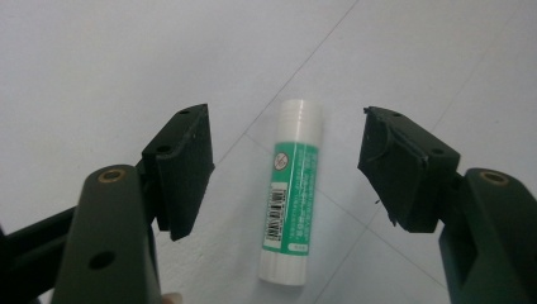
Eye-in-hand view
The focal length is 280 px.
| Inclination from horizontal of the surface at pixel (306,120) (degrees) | 13 |
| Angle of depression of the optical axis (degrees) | 76 |
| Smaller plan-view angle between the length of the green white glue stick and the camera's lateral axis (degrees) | 81 |
